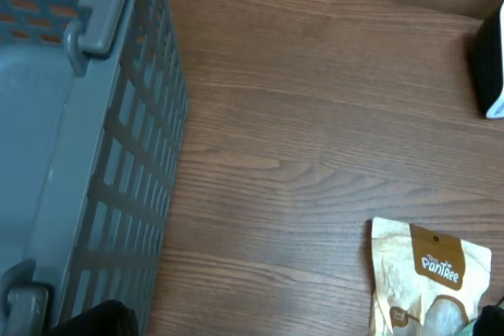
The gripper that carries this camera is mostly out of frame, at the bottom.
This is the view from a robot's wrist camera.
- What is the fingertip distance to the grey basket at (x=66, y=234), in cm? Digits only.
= 9.1
